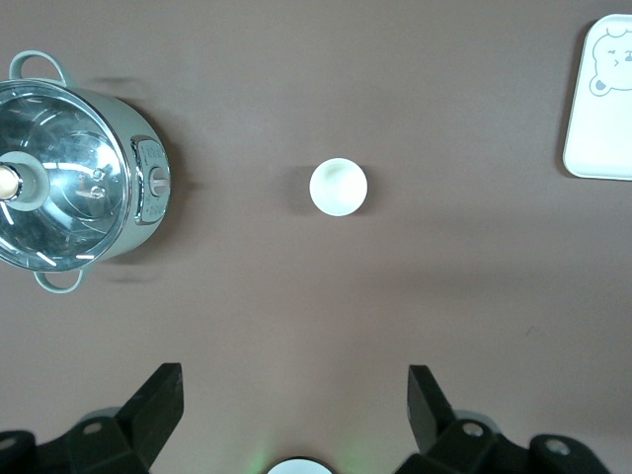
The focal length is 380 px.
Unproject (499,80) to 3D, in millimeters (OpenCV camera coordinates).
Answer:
(263, -235, 555)

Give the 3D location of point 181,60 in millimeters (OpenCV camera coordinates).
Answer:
(-207, -271, 570)

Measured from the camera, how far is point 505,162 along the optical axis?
0.58 meters

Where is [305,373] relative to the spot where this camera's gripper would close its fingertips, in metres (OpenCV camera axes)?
(-0.013, 0.167, 0.499)

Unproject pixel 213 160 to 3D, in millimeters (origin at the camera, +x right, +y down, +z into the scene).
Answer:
(-165, -127, 598)

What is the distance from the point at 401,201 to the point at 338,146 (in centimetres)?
13.0

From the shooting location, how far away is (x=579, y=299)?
61.4cm

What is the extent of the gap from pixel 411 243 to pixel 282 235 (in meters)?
0.20

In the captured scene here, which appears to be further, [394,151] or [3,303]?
[3,303]

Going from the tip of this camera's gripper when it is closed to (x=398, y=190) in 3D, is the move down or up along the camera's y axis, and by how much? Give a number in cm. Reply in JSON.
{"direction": "up", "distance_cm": 14.2}

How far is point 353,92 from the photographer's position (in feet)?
1.86

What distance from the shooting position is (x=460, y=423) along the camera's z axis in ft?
0.36

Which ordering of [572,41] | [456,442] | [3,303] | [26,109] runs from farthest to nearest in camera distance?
[3,303] > [572,41] > [26,109] > [456,442]

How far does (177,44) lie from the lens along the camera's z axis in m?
0.57

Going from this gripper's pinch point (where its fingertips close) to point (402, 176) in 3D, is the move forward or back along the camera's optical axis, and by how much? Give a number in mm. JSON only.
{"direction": "forward", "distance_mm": 425}

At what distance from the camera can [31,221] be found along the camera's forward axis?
1.744 ft

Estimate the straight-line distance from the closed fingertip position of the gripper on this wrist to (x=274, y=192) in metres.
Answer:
0.47

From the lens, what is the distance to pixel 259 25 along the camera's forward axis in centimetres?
55.5

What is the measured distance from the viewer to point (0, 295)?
2.166 feet

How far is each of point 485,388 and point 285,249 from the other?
0.42 m

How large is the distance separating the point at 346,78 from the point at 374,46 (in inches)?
2.35

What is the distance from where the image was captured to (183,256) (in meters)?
0.63

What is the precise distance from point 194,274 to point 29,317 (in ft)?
1.03

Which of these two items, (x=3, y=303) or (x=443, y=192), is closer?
(x=443, y=192)

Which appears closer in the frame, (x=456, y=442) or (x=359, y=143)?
(x=456, y=442)

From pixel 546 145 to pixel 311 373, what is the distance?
1.715 feet

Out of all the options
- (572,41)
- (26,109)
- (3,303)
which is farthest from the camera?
(3,303)
